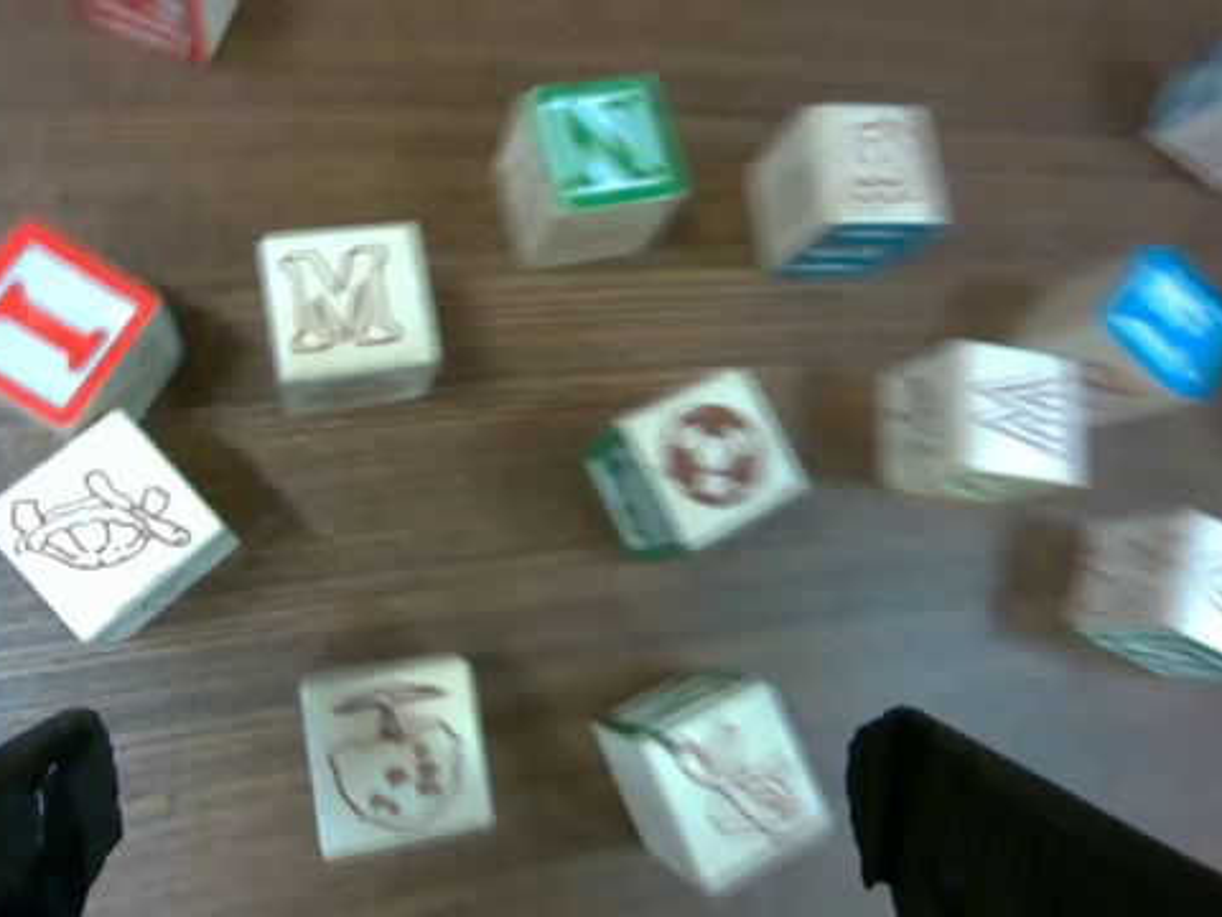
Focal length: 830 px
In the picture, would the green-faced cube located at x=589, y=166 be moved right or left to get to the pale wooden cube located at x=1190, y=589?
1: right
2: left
1: right
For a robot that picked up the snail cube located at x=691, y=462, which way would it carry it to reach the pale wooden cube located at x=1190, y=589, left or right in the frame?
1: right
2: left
1: right
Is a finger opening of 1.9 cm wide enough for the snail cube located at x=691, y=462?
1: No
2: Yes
1: No
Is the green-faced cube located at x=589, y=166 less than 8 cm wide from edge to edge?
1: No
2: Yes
2: Yes
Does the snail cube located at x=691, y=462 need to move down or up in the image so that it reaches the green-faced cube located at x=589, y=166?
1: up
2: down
1: up
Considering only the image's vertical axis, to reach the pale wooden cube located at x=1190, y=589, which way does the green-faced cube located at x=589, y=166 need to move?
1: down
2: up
1: down
